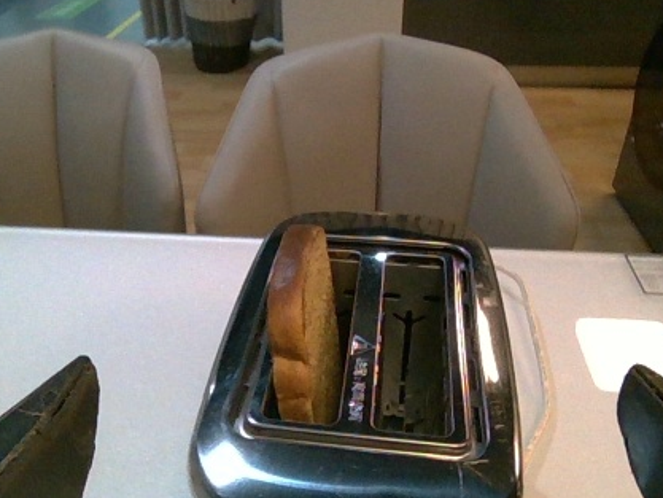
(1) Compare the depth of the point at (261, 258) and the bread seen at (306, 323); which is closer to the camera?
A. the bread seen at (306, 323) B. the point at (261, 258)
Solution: A.
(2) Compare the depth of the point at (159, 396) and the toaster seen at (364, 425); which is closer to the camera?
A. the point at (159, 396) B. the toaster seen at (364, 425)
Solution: B.
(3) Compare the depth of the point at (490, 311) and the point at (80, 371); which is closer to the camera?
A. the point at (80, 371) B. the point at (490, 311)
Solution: A.
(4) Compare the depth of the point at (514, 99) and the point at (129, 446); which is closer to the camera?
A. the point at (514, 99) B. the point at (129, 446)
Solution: B.
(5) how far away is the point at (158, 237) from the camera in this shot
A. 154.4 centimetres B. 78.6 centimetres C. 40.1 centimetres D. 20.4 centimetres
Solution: B.
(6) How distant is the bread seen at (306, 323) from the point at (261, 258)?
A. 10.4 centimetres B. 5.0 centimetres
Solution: A.
